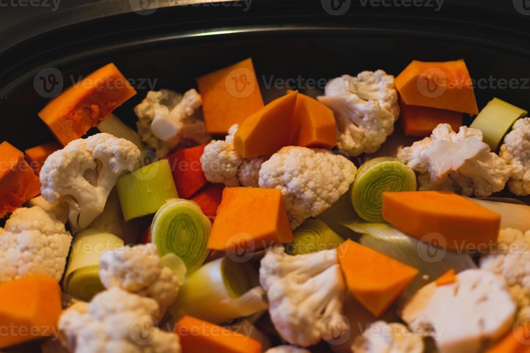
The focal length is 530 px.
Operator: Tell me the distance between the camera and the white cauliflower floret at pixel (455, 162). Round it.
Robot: Roughly 0.25 m from the viewpoint.
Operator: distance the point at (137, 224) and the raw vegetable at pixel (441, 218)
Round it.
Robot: Close to 0.15 m.
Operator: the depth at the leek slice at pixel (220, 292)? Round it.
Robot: It's about 0.24 m away.
